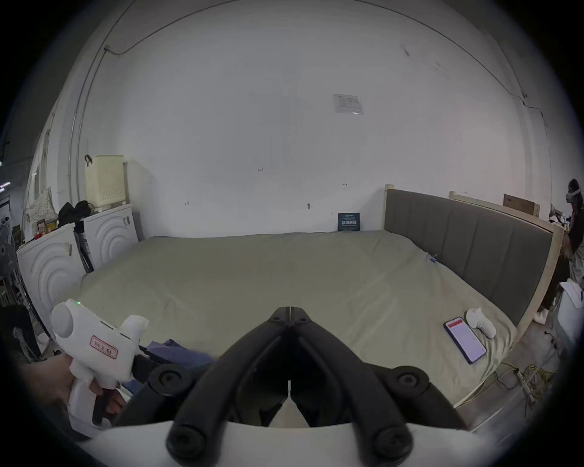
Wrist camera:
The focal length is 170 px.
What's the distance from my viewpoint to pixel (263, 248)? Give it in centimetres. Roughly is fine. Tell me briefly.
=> 96 cm or so.
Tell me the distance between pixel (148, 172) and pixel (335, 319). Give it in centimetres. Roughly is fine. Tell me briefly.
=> Around 177 cm, point to point.
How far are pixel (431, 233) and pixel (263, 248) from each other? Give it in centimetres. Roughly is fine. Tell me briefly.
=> About 89 cm.
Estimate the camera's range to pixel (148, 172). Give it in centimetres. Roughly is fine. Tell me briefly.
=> Somewhere near 114 cm.
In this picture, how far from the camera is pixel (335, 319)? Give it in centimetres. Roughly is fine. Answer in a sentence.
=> I'd estimate 43 cm.
